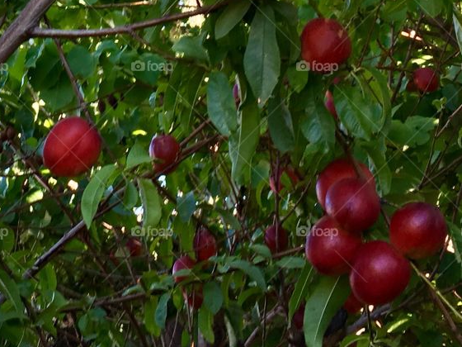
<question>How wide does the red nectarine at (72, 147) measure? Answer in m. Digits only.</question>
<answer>0.063</answer>
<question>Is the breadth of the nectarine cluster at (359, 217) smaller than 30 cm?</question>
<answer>yes</answer>
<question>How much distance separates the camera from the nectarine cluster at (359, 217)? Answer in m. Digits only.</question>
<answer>1.666</answer>
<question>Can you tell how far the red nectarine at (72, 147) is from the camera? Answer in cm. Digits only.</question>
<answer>178.3</answer>
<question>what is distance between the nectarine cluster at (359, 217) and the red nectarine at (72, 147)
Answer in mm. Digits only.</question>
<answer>338</answer>
